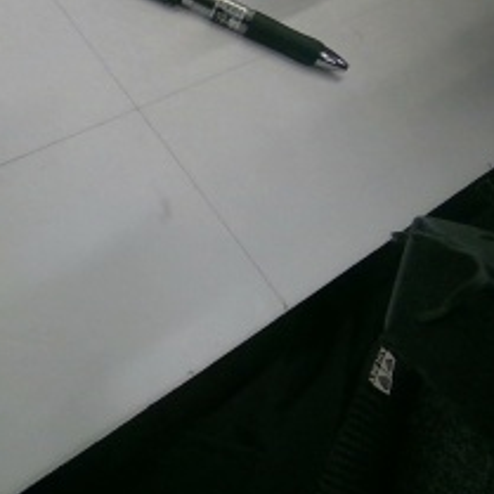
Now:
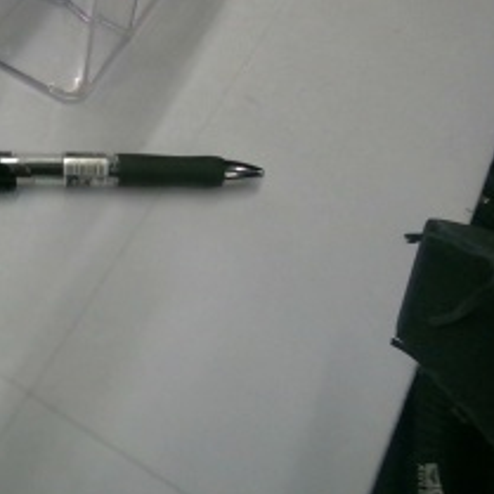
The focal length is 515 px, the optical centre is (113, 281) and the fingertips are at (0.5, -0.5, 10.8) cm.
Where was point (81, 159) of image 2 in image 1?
[230, 2]
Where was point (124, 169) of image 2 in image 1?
[254, 21]
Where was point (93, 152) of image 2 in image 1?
[239, 3]
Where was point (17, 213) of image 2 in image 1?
[172, 20]
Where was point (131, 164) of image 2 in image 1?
[260, 20]
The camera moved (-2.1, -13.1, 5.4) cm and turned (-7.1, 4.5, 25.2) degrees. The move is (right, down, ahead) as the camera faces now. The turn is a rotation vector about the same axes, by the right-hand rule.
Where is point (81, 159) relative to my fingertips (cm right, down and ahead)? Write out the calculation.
In image 1: (230, 2)
Lens distortion: small
Corrected for the turn = (230, 2) rotated by (7.1, -4.5, -25.2) degrees = (44, -100)
Shift in y = -100 - 159 = -259 px
Pixels from centre = -100 - 281 = -381 px
Depth = (focal length * move down - pixels from centre * move ahead) / shift = (515 * (-13.1) - (-381) * 5.4) / (-259) = (-6746.5 - (-2057.4)) / (-259) = -4689.1 / (-259) = 18.1 cm
Right of the camera = (x - centre x) * depth / focal length = (81 - 113) * 18.1 / 515 = -1.1 cm
Down from the camera = (y - centre y) * depth / focal length = (159 - 281) * 18.1 / 515 = -4.3 cm
From the fingertips = (right, down, depth) - fingertips = (-1.1, -4.3, 18.1) - (0.5, -0.5, 10.8) = (-1.6, -3.8, 7.3) cm
Between the fingers? no
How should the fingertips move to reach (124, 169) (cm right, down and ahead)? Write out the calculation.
In image 1: (254, 21)
Lens distortion: small
Corrected for the turn = (254, 21) rotated by (7.1, -4.5, -25.2) degrees = (76, -90)
Shift in y = -90 - 169 = -259 px
Pixels from centre = -90 - 281 = -371 px
Depth = (focal length * move down - pixels from centre * move ahead) / shift = (515 * (-13.1) - (-371) * 5.4) / (-259) = (-6746.5 - (-2003.4)) / (-259) = -4743.1 / (-259) = 18.3 cm
Right of the camera = (x - centre x) * depth / focal length = (124 - 113) * 18.3 / 515 = 0.4 cm
Down from the camera = (y - centre y) * depth / focal length = (169 - 281) * 18.3 / 515 = -4.0 cm
From the fingertips = (right, down, depth) - fingertips = (0.4, -4.0, 18.3) - (0.5, -0.5, 10.8) = (-0.1, -3.5, 7.5) cm
Between the fingers? no
